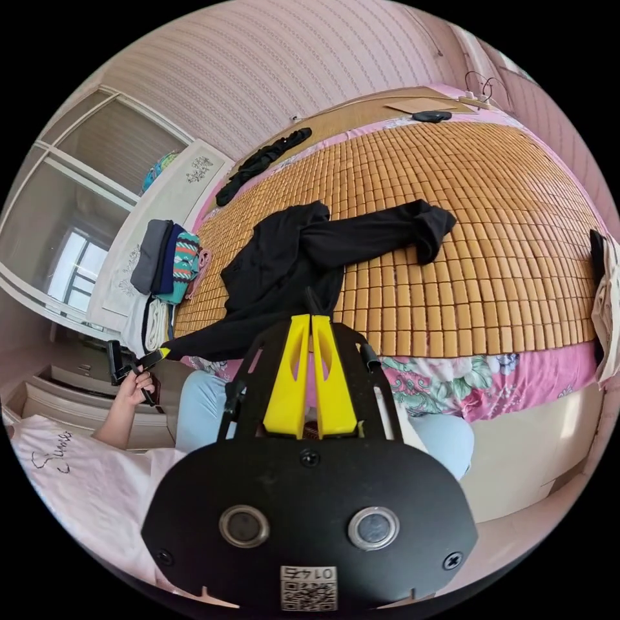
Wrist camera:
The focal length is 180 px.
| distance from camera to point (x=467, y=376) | 172 mm. |
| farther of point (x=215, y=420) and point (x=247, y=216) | Point (x=247, y=216). |
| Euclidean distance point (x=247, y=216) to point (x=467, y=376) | 760 mm. |
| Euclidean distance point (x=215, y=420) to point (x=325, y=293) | 402 mm. |
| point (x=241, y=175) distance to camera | 745 mm. |
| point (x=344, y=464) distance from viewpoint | 41 mm. |
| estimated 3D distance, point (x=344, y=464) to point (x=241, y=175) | 1116 mm. |
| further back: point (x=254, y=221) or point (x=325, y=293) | Point (x=254, y=221). |
